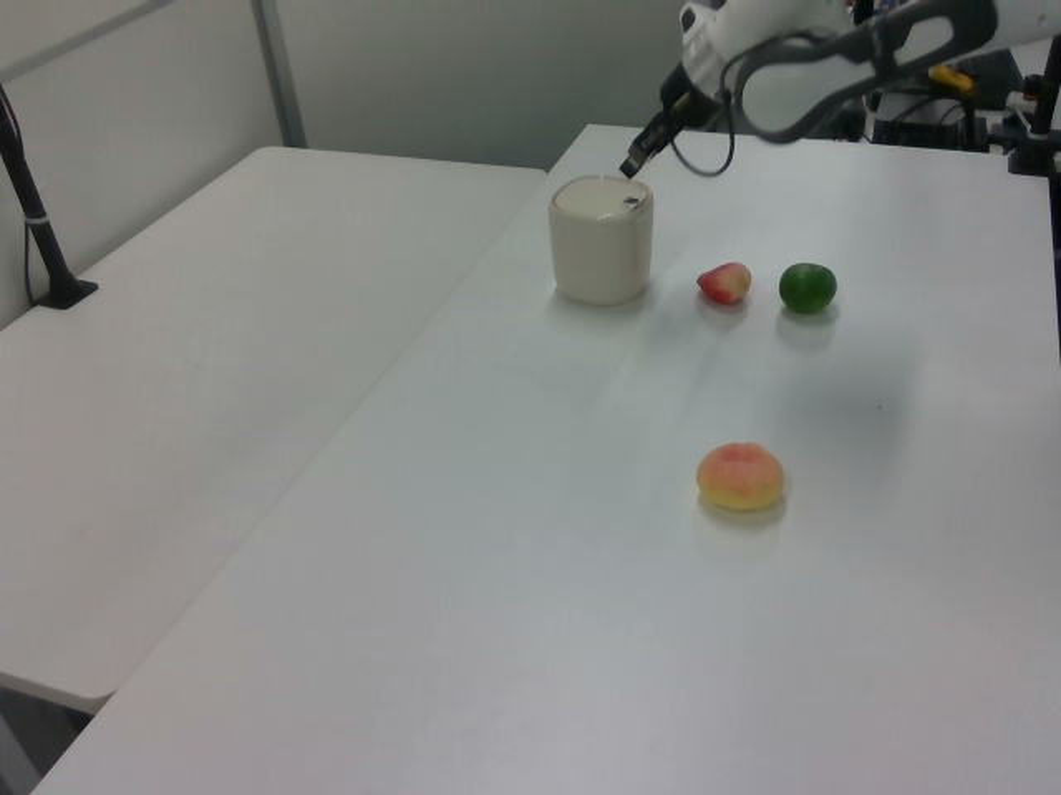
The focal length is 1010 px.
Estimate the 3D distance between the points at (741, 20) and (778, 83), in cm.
12.2
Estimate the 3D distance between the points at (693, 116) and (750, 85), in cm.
16.7
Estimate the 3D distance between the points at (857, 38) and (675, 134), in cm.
30.4
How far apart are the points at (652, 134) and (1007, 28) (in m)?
0.414
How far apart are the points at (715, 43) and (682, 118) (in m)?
0.100
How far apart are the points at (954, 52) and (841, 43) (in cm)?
10.3
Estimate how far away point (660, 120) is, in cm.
121.1
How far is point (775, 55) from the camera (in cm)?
101.2
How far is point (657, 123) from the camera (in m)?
1.213
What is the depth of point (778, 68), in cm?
100.8
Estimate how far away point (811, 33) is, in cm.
105.2
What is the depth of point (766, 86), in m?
1.016
